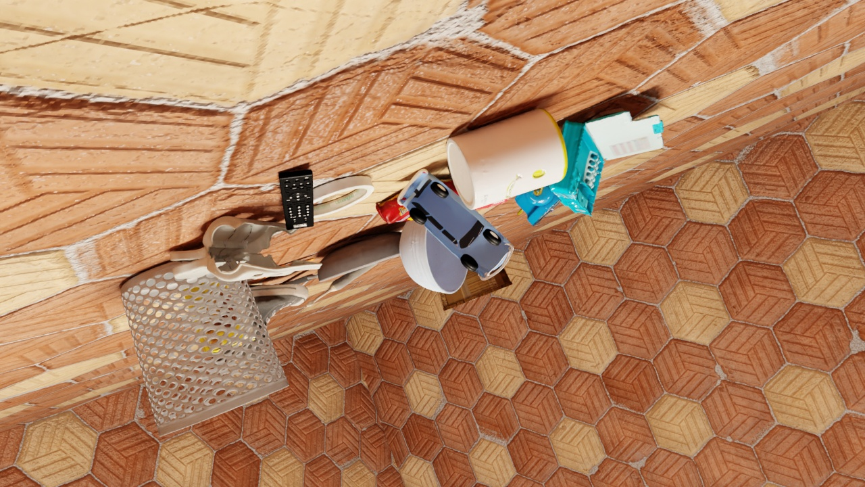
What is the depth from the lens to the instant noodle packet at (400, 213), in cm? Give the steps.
Edge pixels: (379, 215), (455, 188)
Real size across the line of sight ≈ 11.2 cm
Size in the image = √((455 − 379)² + (215 − 188)²) = 81 px
Focal length ≈ 620 px
Depth = focal length × real size ÷ size in the image = 620 × 11.2 ÷ 81 = 85.7 cm
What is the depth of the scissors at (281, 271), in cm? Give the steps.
Edge pixels: (250, 278), (320, 264)
Real size across the line of sight ≈ 11.8 cm
Size in the image = √((320 − 250)² + (278 − 264)²) = 71 px
Depth = focal length × real size ÷ size in the image = 620 × 11.8 ÷ 71 = 103.0 cm
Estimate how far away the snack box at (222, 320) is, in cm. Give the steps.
Edge pixels: (213, 278), (214, 354)
Real size across the line of sight ≈ 10.9 cm
Size in the image = √((214 − 213)² + (354 − 278)²) = 76 px
Depth = focal length × real size ÷ size in the image = 620 × 10.9 ÷ 76 = 88.9 cm
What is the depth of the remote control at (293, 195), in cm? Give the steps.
Edge pixels: (294, 170), (301, 228)
Real size across the line of sight ≈ 5.8 cm
Size in the image = √((301 − 294)² + (228 − 170)²) = 58 px
Depth = focal length × real size ÷ size in the image = 620 × 5.8 ÷ 58 = 62.0 cm
